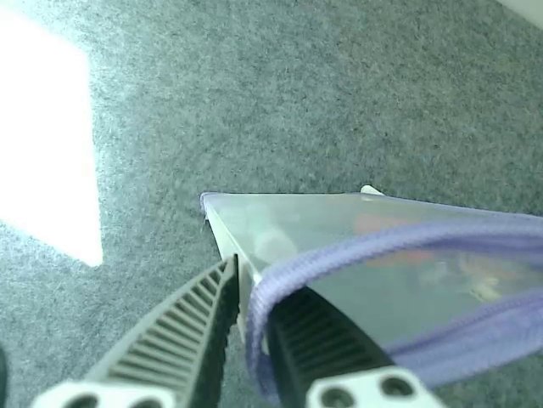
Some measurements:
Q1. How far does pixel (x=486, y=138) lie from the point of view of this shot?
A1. The depth is 37.0 cm.

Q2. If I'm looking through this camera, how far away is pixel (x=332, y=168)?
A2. 32.7 cm.

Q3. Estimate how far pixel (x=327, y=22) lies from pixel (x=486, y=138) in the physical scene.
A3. About 18.8 cm, straight-line.

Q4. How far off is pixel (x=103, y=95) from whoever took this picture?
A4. The camera is 29.7 cm from pixel (x=103, y=95).

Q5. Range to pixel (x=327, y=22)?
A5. The camera is 35.8 cm from pixel (x=327, y=22).

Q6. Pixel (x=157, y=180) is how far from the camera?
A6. Roughly 29.2 cm from the viewpoint.

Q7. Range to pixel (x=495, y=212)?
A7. Pixel (x=495, y=212) sits about 35.2 cm away.

